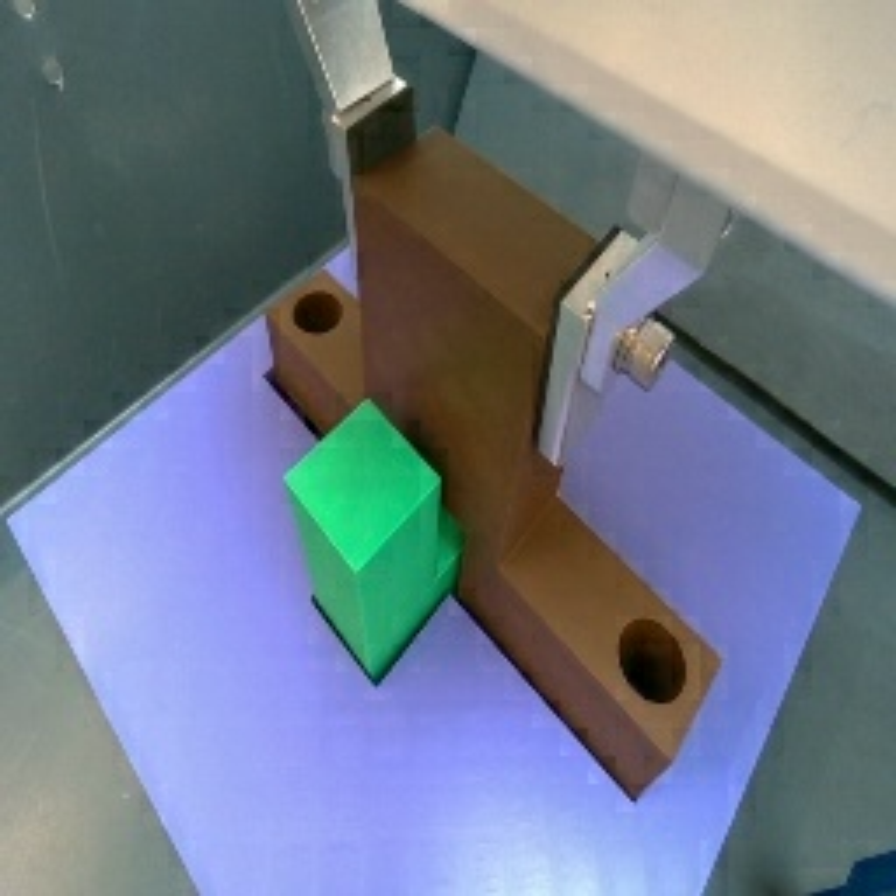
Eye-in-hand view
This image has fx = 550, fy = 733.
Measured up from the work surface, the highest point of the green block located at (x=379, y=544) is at 10.6 centimetres.
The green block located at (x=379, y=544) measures 6.2 centimetres across.
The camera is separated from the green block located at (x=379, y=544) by 13.8 centimetres.
